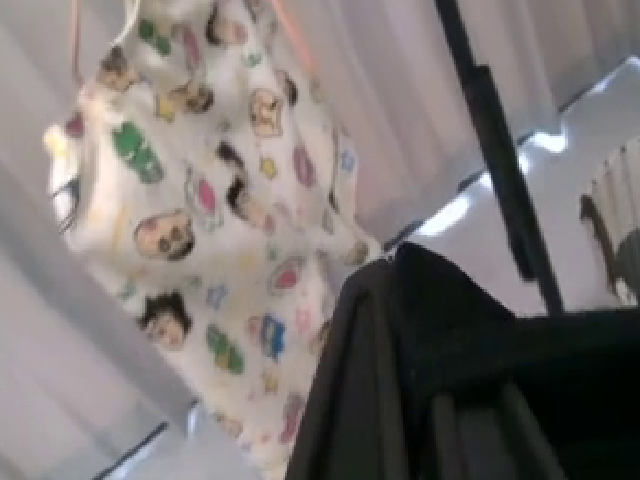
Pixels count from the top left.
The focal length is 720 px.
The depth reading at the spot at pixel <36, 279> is 1.3 metres.
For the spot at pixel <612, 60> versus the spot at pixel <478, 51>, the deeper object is the spot at pixel <612, 60>.
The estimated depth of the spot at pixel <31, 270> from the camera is 1.2 metres.
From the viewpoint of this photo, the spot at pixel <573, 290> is 1.4 metres away.
